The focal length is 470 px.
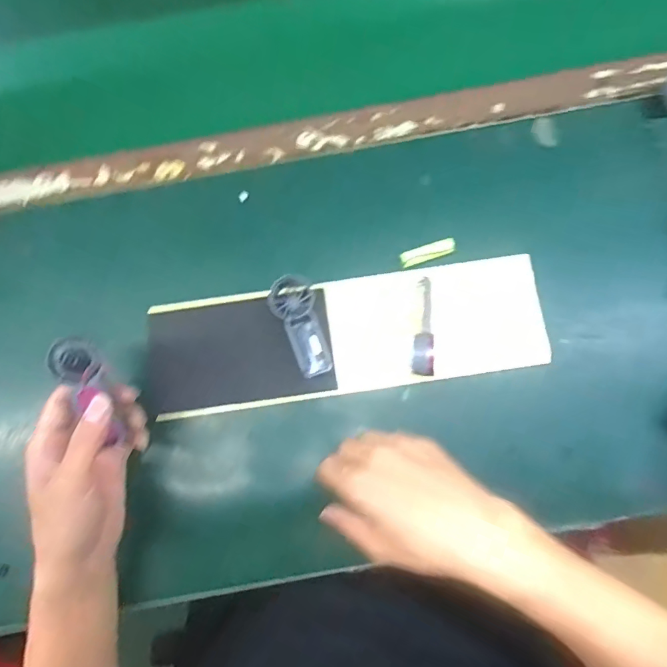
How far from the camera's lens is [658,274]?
0.460 metres

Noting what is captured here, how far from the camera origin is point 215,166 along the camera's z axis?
485 mm

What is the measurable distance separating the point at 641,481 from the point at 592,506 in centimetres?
4.9

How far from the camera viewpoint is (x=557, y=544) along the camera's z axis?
1.064 feet

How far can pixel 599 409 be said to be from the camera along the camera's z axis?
17.52 inches

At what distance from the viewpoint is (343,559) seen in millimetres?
418

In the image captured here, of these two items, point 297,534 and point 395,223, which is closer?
point 297,534

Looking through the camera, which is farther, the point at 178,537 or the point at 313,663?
the point at 178,537

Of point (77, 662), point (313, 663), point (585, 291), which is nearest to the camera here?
point (313, 663)

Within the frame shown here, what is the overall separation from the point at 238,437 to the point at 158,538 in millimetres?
115

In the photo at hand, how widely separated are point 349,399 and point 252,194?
23.3cm

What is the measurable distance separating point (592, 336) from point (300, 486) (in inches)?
12.52

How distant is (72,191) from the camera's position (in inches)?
18.94

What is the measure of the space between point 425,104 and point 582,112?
0.163 metres

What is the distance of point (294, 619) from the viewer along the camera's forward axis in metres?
0.373

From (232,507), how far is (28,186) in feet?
1.306

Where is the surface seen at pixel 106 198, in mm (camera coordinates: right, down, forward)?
(-240, -142, 486)

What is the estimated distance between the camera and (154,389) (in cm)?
45.1

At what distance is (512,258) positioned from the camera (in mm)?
463

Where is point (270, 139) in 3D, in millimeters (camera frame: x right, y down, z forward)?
(-66, -200, 481)

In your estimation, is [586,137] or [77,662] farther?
[586,137]

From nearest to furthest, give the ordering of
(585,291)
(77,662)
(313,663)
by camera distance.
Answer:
(313,663)
(77,662)
(585,291)

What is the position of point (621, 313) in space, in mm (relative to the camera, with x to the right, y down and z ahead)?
(278, -20, 461)
